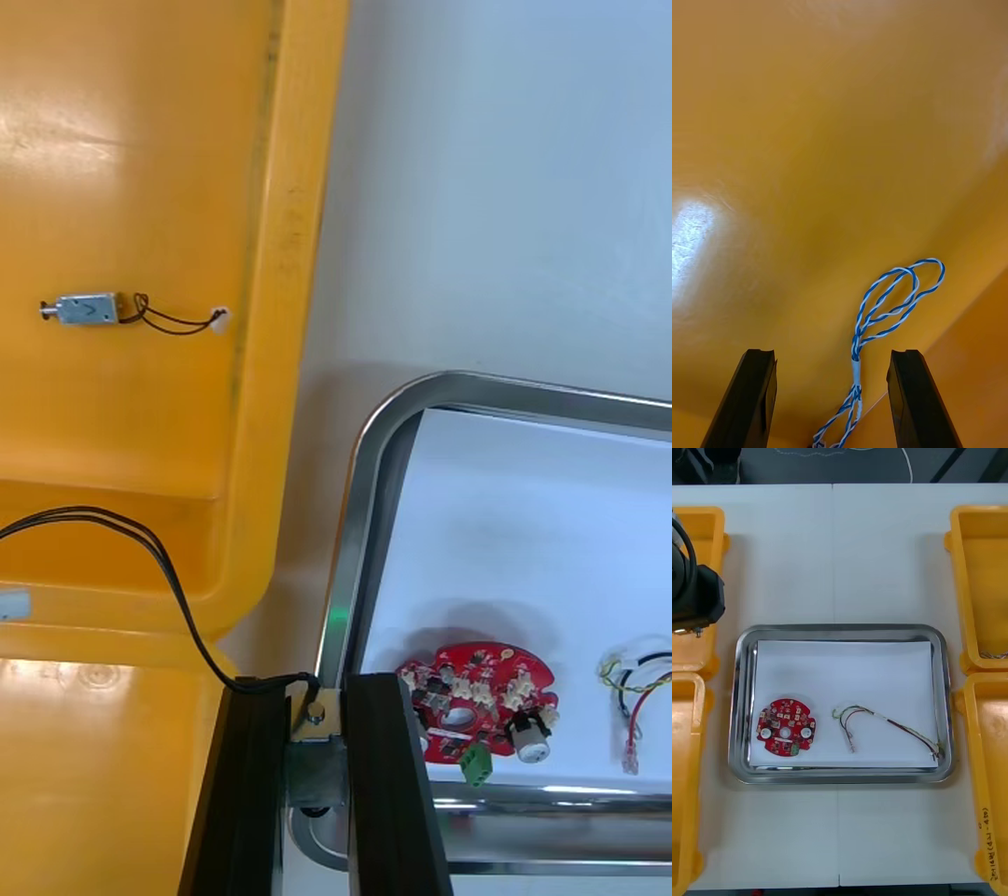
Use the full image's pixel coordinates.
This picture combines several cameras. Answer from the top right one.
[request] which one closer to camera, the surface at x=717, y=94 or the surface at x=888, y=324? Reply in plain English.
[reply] Between the surface at x=717, y=94 and the surface at x=888, y=324, the lens is nearest to the surface at x=717, y=94.
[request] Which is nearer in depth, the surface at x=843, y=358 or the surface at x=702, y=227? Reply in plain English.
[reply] From the camera's viewpoint, the closer of the surface at x=843, y=358 and the surface at x=702, y=227 is the surface at x=702, y=227.
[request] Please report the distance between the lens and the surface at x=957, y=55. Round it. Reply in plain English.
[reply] The surface at x=957, y=55 sits 11 cm from the camera.
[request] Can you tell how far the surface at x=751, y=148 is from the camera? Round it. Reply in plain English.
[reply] The surface at x=751, y=148 has a depth from the camera of 11 cm.
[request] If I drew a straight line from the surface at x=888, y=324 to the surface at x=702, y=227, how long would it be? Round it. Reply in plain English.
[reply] The Euclidean distance from the surface at x=888, y=324 to the surface at x=702, y=227 measures 11 cm.
